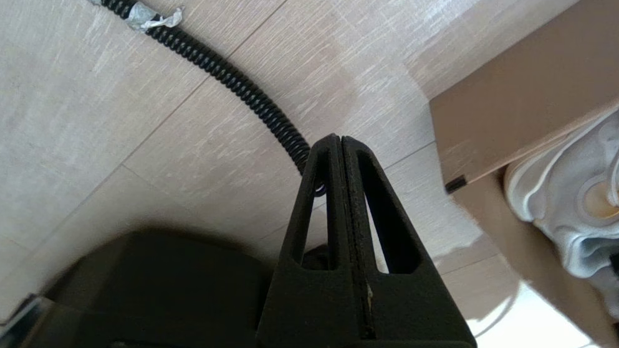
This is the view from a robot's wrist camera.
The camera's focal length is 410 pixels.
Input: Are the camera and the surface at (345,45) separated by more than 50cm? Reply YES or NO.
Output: NO
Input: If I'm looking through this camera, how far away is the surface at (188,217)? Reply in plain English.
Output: 54.5cm, roughly.
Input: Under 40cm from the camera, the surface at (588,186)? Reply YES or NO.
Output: YES
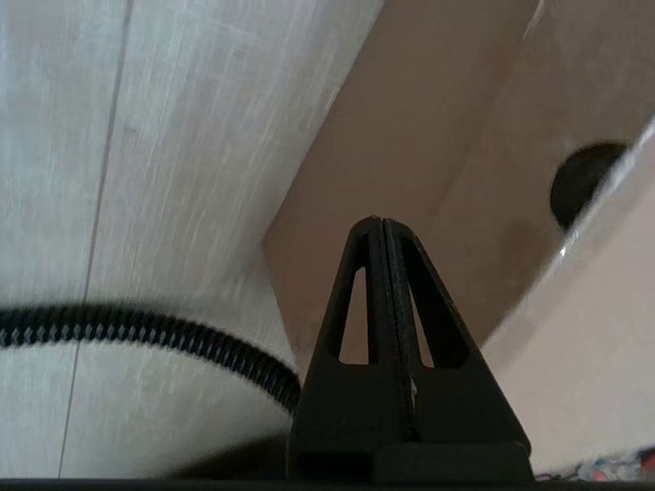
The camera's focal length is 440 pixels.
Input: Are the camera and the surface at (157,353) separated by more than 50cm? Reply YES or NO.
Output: NO
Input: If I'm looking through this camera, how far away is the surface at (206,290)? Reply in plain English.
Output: 29.4cm, roughly.
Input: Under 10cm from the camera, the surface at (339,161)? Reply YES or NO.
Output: NO
